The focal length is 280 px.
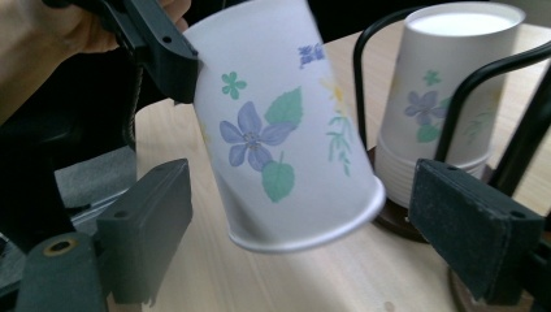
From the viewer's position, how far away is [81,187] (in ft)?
4.518

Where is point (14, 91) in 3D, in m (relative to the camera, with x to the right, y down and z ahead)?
(-0.221, -0.054, 0.238)

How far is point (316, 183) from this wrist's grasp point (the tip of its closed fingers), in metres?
0.016

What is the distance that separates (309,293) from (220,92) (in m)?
0.150

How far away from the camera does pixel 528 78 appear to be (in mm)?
324

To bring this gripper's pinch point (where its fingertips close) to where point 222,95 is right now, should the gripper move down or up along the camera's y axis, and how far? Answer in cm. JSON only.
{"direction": "up", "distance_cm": 2.7}

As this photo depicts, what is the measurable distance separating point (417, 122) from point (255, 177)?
0.380 feet

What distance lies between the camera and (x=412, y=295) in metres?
0.175

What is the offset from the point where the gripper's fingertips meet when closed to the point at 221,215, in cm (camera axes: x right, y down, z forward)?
(-5.6, 4.6, 13.8)

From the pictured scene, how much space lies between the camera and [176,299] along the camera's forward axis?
19.9cm

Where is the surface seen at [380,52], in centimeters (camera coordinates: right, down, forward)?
(16.7, -16.3, 44.7)

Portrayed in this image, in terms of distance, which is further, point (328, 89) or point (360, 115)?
point (360, 115)

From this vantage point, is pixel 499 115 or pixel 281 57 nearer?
pixel 281 57

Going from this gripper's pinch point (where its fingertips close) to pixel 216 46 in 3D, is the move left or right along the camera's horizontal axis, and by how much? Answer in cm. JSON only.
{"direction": "left", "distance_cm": 2.8}

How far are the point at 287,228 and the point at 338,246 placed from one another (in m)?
0.124

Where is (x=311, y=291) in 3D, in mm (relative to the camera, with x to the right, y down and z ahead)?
(24, 91, 187)

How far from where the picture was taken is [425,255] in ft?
0.630

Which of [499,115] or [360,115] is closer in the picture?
[360,115]

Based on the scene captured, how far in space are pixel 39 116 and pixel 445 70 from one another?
436 mm

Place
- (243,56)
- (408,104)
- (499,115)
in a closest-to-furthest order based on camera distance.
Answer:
1. (243,56)
2. (408,104)
3. (499,115)

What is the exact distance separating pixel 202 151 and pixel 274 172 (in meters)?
0.247

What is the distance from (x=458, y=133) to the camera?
0.160 metres

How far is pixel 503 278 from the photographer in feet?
0.193

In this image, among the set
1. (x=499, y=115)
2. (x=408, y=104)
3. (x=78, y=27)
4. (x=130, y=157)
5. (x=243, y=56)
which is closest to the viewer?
(x=243, y=56)

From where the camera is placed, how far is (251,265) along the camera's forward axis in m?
0.209

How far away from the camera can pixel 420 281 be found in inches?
7.08
